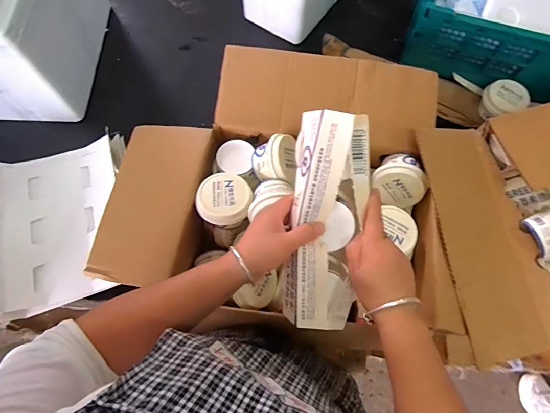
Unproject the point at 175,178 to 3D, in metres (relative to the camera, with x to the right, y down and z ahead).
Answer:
(-0.157, -0.044, 0.552)

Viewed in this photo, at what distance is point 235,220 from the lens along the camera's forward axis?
0.54 meters

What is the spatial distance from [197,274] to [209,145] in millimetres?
252

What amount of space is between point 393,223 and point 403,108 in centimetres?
19.4

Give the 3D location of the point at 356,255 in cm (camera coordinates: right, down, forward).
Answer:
(9.4, 5.6, 40.5)

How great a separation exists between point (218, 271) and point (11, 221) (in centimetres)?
47.5

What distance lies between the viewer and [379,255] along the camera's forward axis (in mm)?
393

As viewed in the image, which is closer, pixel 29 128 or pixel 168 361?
pixel 168 361

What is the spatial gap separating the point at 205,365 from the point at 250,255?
0.13 meters

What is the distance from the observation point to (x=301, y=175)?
0.45 m

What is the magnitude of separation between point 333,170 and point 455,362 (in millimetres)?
476

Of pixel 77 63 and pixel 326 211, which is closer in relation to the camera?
pixel 326 211

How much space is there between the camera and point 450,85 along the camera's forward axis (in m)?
0.76

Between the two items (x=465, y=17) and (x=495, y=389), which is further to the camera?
(x=495, y=389)

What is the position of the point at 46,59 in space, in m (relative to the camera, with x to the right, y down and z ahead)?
(-0.407, -0.262, 0.627)

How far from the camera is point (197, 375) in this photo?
30.0cm

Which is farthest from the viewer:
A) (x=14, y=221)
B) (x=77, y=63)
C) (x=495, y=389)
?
(x=495, y=389)

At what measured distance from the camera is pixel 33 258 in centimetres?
63.0

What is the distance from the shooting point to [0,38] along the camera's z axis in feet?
1.74

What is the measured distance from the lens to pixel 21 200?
25.64 inches

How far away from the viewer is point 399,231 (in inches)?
21.33

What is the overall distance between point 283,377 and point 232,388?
0.376ft

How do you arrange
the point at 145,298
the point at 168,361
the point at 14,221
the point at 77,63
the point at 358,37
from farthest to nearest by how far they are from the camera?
1. the point at 358,37
2. the point at 77,63
3. the point at 14,221
4. the point at 145,298
5. the point at 168,361
